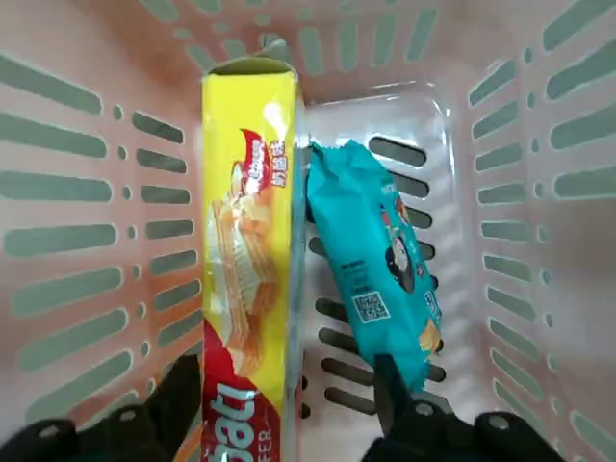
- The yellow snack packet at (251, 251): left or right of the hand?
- left
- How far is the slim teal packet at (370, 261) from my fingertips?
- 0.058 m
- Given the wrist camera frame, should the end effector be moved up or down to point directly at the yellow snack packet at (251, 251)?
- up
